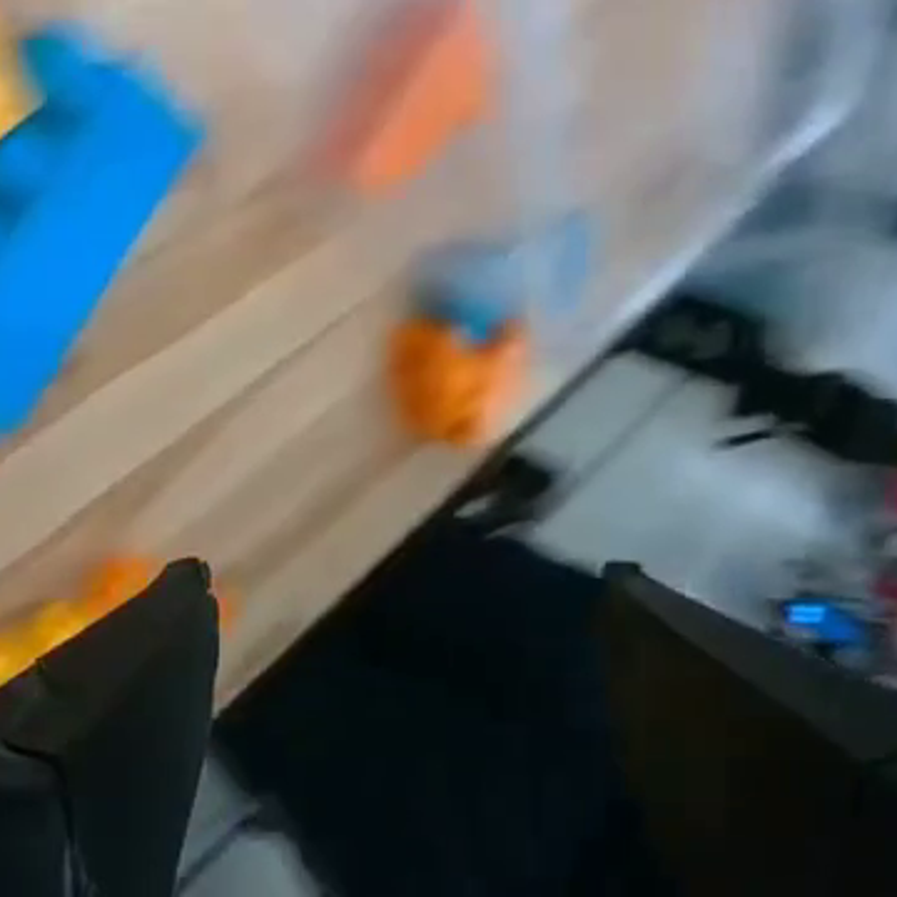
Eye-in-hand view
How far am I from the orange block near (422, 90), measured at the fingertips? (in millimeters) 301 millimeters
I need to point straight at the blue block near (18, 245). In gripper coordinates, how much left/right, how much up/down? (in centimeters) left: 11.0 centimeters and up: 3.1 centimeters
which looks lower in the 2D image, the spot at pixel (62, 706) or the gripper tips the spot at pixel (62, 706)
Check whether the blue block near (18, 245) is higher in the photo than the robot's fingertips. yes
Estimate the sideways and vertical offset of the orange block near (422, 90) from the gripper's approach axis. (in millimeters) right: 27 millimeters and up: 85 millimeters
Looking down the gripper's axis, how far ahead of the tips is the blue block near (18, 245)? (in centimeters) 16.5 centimeters
